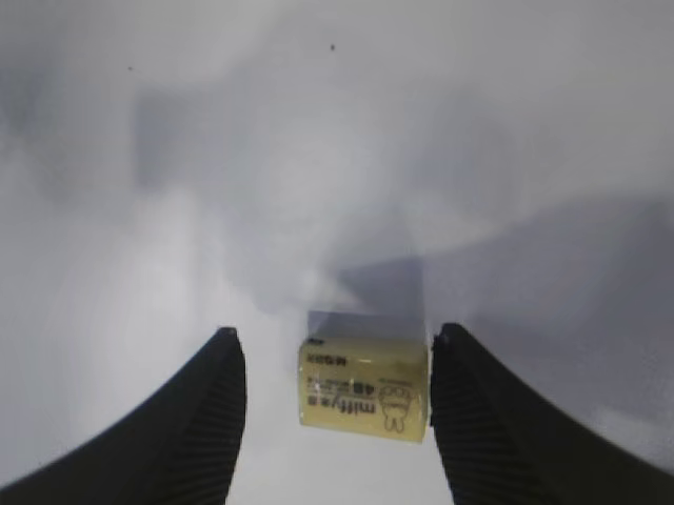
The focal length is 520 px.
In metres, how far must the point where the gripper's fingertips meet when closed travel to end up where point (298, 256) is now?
0.025

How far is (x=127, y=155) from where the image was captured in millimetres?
143

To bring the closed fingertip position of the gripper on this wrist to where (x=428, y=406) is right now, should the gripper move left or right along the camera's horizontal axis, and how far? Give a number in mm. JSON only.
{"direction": "right", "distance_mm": 20}

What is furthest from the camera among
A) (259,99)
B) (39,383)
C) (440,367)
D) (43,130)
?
(39,383)

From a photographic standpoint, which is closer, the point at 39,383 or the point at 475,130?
the point at 475,130

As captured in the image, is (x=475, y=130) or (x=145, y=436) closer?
(x=145, y=436)

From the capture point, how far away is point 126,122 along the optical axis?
0.462 feet

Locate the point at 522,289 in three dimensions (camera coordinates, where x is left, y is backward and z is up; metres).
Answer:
(-0.044, -0.126, -0.014)

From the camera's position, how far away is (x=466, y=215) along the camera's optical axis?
12.4 centimetres

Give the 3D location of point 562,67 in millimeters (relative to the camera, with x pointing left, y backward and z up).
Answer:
(-47, -110, 35)

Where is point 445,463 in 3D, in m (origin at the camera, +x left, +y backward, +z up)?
(-0.022, -0.107, -0.047)

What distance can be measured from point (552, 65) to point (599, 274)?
49 mm

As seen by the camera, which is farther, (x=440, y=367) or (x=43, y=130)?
(x=43, y=130)

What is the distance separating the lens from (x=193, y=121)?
0.134 metres

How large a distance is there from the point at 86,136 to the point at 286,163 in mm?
60

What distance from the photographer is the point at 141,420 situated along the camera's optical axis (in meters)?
0.079

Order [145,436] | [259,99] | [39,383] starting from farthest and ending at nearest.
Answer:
[39,383] > [259,99] > [145,436]

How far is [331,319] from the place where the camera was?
0.138m

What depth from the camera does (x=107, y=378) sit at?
16.2 centimetres

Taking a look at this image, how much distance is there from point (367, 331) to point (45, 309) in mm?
103

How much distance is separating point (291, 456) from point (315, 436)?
11mm

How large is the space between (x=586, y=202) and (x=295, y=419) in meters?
0.096

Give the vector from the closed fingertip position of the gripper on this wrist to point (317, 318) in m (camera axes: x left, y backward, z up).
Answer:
(0.005, -0.018, 0.002)

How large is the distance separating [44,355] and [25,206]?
0.159 feet

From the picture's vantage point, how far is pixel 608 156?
0.379 ft

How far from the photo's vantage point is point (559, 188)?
0.119 meters

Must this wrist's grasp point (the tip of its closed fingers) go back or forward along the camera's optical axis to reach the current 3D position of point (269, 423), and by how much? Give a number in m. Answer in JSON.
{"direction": "forward", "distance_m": 0.029}
